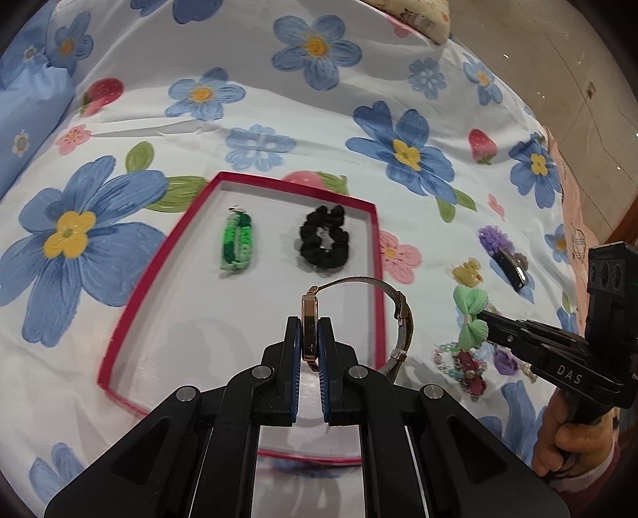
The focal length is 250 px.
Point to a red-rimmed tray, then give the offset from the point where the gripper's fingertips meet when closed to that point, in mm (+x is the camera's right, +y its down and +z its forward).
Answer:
(375, 255), offset (73, -42, 129)

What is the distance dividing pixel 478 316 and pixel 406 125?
48.6cm

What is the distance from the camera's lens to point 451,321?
254 mm

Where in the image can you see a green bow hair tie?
[471,315]

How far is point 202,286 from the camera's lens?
0.711 feet

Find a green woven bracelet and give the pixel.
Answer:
(237, 243)

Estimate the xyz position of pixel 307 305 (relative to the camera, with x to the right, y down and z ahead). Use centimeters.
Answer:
(0.0, 2.1, 12.2)

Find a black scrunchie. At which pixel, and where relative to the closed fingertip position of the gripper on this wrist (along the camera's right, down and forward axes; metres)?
[325,241], offset (0.020, -0.058, 0.142)

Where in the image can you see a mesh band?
[404, 326]

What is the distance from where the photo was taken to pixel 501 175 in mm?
522

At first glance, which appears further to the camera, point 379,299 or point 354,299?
point 354,299

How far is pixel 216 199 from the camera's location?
28.8 centimetres

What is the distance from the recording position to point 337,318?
0.226 metres

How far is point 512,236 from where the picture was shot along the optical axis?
471 millimetres

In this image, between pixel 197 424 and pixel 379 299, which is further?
pixel 379 299

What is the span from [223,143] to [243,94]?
11.9 cm

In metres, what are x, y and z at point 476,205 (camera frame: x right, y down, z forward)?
(0.397, -0.133, 0.471)

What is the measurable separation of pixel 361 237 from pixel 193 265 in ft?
0.654

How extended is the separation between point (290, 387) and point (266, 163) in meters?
0.344

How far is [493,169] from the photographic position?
1.726ft

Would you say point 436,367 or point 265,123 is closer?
point 436,367

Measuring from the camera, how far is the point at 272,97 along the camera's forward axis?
382mm
